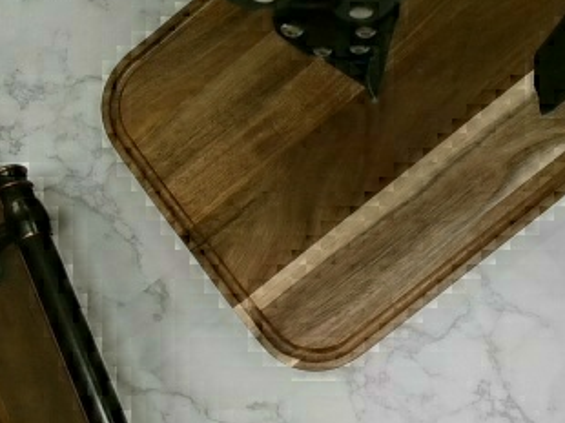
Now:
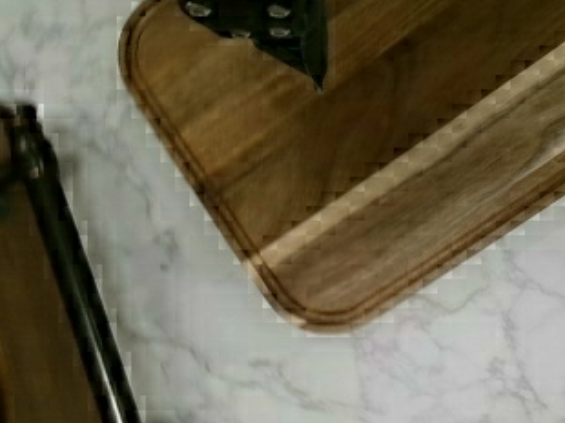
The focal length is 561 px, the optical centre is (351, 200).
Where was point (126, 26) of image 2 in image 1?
[109, 82]
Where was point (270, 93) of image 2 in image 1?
[251, 140]
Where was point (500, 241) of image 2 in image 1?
[476, 269]
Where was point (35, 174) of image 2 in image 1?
[28, 233]
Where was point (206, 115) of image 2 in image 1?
[190, 166]
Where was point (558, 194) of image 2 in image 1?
[523, 222]
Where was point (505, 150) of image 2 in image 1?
[475, 182]
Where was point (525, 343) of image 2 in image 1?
[508, 363]
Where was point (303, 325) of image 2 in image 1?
[296, 364]
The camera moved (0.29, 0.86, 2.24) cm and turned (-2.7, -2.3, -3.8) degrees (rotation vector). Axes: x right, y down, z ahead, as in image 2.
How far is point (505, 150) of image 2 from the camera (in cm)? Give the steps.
In image 1: (475, 182)
Lens distortion: small
Without the rotation = (475, 182) rotated by (2.7, 2.3, 3.8) degrees = (501, 164)
Parallax in y = 164 − 150 = 14 px
Pixels from centre = 164 − 200 = -36 px
Depth = (focal length × move down − pixels from centre × move ahead) ÷ parallax = (561 × 0.86 − (-36) × 2.24) ÷ 14 = (482.46 − (-80.64)) ÷ 14 = 563.1 ÷ 14 = 40.2 cm
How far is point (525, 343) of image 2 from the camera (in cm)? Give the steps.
In image 1: (508, 363)
Lens distortion: small
Without the rotation = (508, 363) rotated by (2.7, 2.3, 3.8) degrees = (520, 347)
Parallax in x = 520 − 525 = -5 px, too small to triangulate
Estimated depth ≈ 40.5 cm
